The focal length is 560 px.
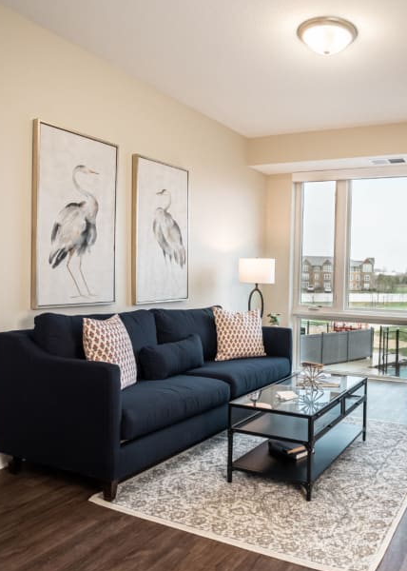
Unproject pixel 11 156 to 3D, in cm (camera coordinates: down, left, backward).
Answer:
(-79, 117, -343)

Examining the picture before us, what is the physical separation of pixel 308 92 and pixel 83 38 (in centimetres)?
200

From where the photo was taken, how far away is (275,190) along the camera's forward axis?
22.8 ft

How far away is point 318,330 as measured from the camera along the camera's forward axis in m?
6.80

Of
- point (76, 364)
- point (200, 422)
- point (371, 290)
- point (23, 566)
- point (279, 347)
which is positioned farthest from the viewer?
point (371, 290)

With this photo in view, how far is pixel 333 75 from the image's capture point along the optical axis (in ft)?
14.4

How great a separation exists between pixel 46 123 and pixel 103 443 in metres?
2.07

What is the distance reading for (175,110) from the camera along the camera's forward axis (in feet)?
16.7

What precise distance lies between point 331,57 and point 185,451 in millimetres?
2918

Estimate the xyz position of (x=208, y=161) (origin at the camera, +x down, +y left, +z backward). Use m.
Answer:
(-1.24, -0.05, -5.65)

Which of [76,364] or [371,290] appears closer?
[76,364]

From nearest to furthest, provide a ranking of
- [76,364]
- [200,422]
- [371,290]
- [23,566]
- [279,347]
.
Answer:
[23,566] → [76,364] → [200,422] → [279,347] → [371,290]

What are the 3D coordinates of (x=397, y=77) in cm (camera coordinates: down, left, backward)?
(-162, -151, -442)

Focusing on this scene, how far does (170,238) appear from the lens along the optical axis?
5.03 m

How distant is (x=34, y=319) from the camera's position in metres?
3.46

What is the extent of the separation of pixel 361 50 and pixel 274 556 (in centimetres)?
324

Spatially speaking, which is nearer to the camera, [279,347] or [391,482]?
[391,482]

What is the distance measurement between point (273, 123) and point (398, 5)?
8.44ft

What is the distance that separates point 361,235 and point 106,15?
4.07 m

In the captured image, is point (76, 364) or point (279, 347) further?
point (279, 347)

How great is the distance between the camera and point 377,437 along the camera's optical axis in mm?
4119

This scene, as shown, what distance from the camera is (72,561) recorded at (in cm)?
230

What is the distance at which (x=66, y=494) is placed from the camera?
2.98 meters
